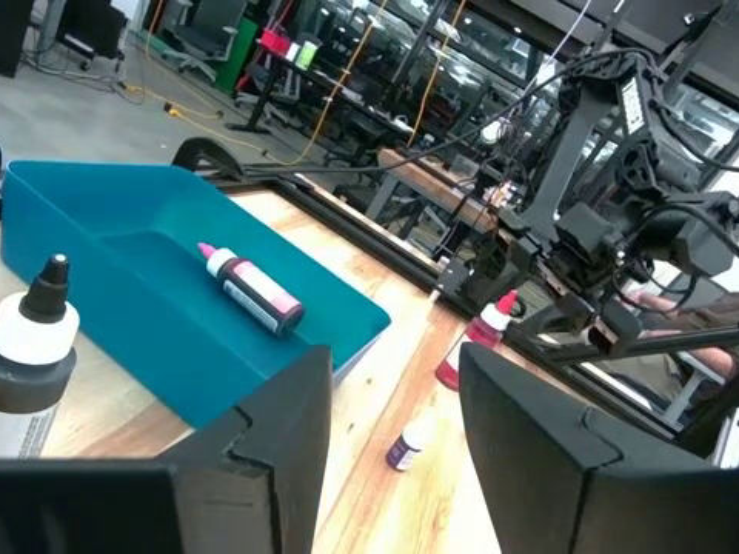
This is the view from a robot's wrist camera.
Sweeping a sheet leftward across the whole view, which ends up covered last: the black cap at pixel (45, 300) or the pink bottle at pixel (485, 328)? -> The black cap.
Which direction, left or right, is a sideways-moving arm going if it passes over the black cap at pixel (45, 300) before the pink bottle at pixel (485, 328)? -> Right.
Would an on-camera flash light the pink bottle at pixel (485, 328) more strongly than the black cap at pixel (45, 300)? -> No.
